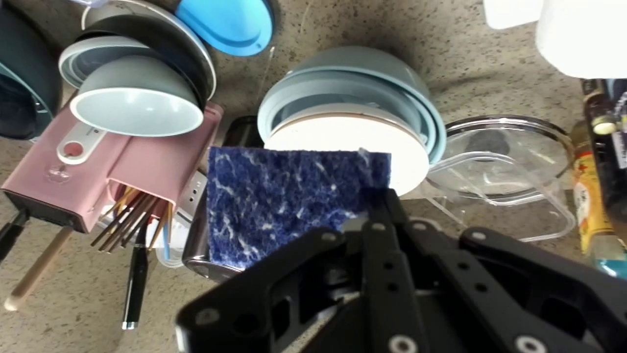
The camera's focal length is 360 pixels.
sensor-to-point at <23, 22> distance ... 50.6 centimetres.
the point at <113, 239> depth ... 50.5 centimetres.
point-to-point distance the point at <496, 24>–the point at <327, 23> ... 17.6 centimetres.
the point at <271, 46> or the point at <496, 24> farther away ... The point at <271, 46>.
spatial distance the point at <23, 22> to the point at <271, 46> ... 36.2 centimetres.
